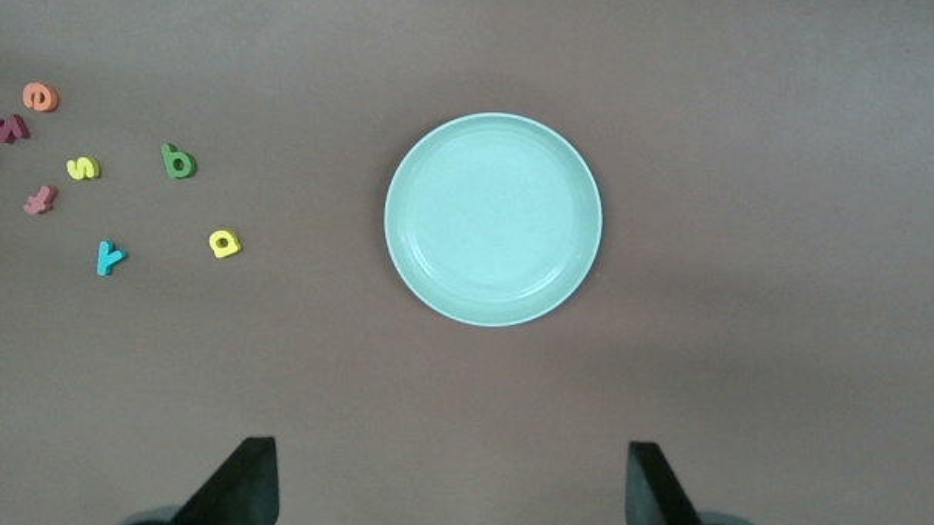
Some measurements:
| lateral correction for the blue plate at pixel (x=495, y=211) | right |
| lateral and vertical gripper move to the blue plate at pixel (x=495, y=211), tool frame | right: 0.5 inches / up: 1.5 inches |
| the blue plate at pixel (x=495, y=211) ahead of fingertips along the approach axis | 16.1 inches |
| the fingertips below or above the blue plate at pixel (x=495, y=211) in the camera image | below |
